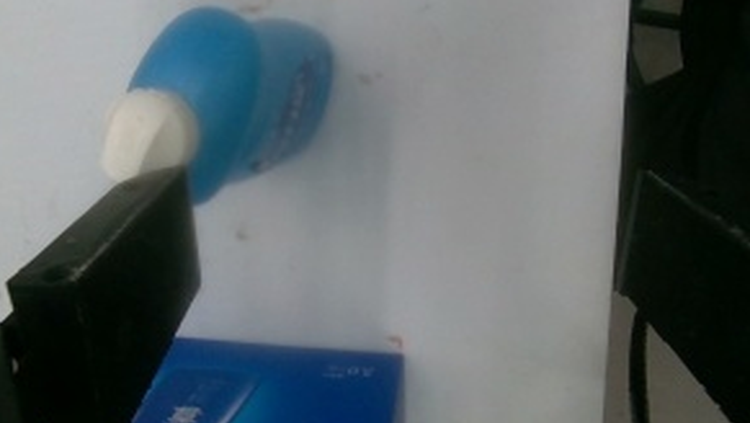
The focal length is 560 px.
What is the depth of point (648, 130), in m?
0.521
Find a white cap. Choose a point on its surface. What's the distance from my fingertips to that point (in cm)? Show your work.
Where the fingertips would meet: pixel (401, 218), depth ~ 11.4 cm
White cap: pixel (150, 143), depth ~ 19.7 cm
Forward = object depth - fingertip depth = 19.7 - 11.4 = 8.3 cm
Right of the fingertips ~ -8.1 cm
Down from the fingertips ~ -2.1 cm
Total distance = sqrt(forward**2 + right**2 + down**2) = sqrt(8.3**2 + (-8.1)**2 + (-2.1)**2) = 11.8 cm
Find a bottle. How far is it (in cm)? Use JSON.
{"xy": [217, 109], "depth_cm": 21.8}
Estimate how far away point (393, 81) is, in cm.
36.9
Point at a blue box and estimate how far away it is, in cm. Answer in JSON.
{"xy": [259, 416], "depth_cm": 34.0}
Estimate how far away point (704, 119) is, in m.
0.448
